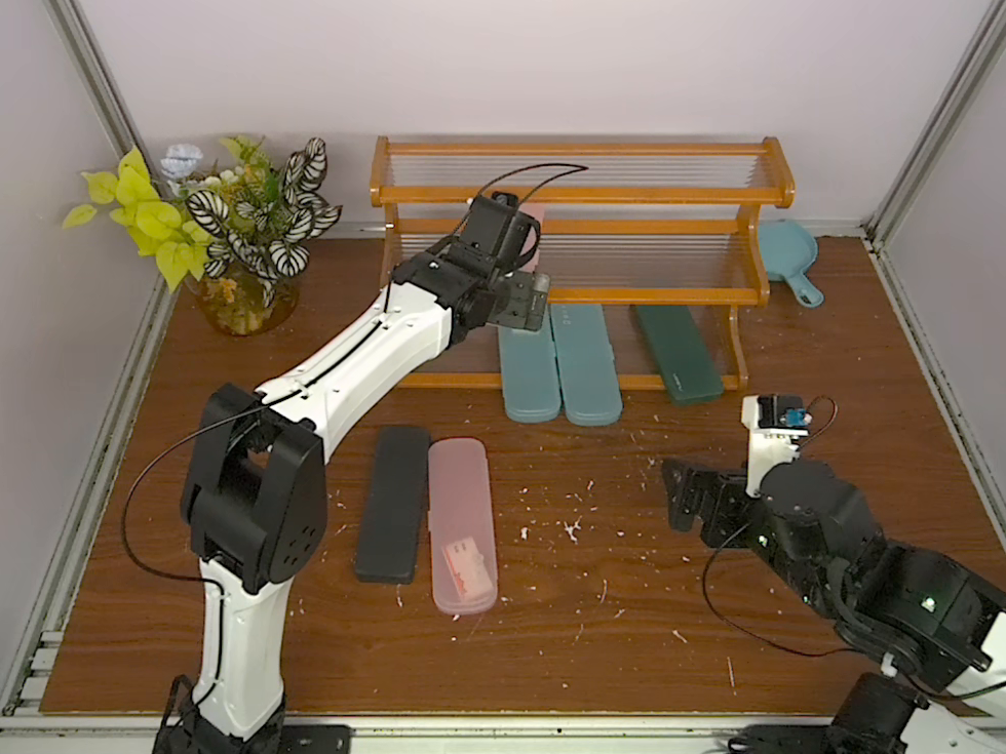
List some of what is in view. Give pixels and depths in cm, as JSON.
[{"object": "potted plant in vase", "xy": [231, 229], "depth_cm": 87.9}]
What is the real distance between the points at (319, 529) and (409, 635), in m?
0.355
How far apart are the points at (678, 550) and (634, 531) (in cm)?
5.4
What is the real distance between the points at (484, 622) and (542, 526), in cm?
13.3
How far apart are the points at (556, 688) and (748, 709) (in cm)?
20.3
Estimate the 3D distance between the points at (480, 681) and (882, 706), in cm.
38.9
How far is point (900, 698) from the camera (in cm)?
65.8
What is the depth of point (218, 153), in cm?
99.9
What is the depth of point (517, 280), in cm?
83.6
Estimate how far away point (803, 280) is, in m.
1.131
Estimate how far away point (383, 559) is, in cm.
87.4
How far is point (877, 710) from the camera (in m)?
0.659
